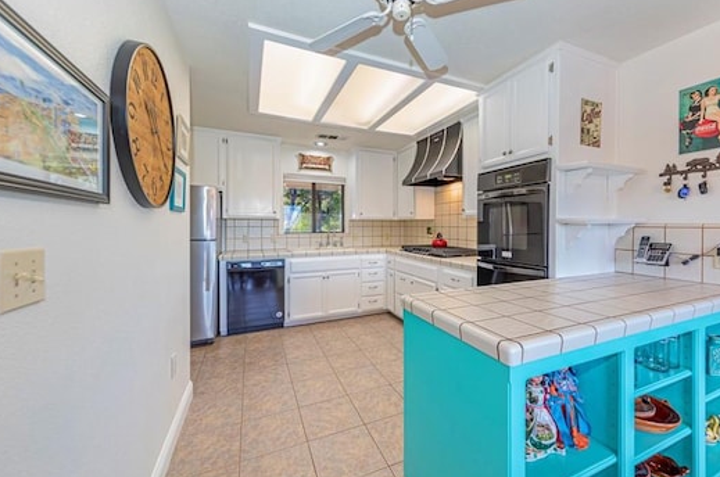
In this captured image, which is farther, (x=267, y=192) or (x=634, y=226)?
(x=267, y=192)

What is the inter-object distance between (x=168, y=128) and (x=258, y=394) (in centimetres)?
179

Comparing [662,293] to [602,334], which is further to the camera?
[662,293]

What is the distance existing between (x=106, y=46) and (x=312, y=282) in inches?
116

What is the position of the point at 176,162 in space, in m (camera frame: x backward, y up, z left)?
(-1.89, 0.43, 1.03)

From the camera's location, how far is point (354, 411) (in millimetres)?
2068

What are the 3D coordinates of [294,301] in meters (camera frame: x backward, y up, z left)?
(-3.70, -0.71, 0.72)

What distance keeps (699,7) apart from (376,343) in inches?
125

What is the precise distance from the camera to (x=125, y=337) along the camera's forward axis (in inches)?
47.7

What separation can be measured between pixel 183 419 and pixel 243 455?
0.54 metres

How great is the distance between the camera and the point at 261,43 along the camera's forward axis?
191 cm

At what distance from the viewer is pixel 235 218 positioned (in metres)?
3.80

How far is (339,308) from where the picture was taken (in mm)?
3883

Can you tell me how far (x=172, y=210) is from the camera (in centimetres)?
186

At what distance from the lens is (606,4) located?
146cm

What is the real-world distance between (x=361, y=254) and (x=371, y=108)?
1700 millimetres

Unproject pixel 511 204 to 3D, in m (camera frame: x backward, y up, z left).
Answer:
(-2.19, 0.24, -1.09)

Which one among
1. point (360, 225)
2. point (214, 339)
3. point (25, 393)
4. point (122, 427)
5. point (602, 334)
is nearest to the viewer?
point (25, 393)

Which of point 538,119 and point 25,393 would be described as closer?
point 25,393

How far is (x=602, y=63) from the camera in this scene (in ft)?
6.39

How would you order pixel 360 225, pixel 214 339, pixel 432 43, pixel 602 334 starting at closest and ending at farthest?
pixel 602 334, pixel 432 43, pixel 214 339, pixel 360 225

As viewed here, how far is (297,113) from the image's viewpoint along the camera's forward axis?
325 cm

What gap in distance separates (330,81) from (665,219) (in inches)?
98.5
